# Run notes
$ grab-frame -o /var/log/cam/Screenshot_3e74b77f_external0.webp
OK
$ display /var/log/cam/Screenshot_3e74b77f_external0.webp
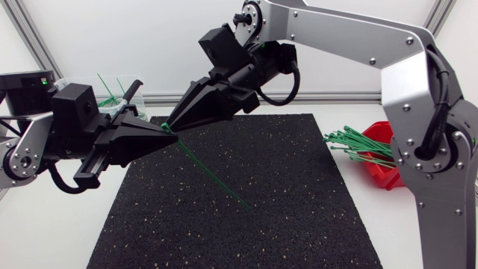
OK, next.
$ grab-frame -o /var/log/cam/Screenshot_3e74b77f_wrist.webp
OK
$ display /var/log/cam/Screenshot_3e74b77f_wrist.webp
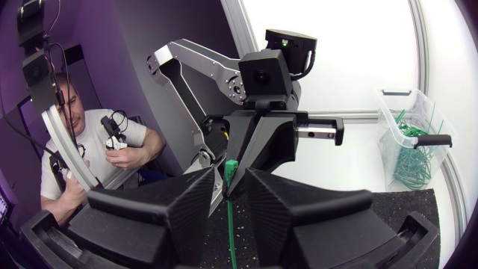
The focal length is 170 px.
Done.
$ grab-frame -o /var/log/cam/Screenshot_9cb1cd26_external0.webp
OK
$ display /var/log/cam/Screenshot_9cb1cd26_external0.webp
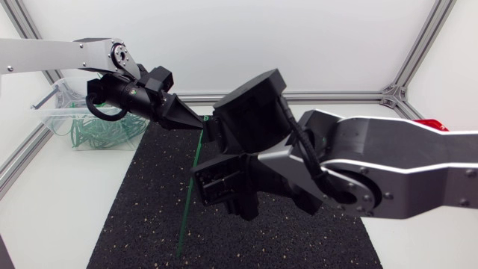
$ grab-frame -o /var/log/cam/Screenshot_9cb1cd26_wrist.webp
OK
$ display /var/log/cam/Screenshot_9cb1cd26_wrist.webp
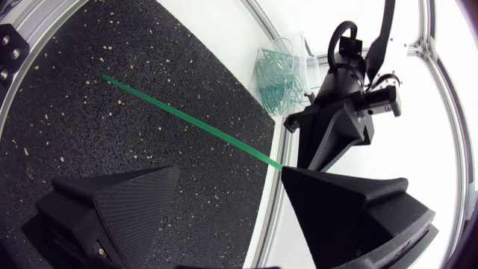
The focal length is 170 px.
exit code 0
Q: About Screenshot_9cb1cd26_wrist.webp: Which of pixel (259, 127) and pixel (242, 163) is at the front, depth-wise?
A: pixel (242, 163)
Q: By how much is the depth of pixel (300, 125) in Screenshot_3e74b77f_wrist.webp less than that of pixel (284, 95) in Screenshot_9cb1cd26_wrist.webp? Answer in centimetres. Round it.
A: 29
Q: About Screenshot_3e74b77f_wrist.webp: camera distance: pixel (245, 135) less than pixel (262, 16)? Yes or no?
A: yes
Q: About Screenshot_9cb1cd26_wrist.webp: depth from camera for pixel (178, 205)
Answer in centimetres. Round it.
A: 26
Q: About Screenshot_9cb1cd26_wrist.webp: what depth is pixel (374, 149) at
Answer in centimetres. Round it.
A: 41
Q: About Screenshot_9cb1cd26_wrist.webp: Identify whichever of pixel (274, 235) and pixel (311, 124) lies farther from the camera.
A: pixel (274, 235)
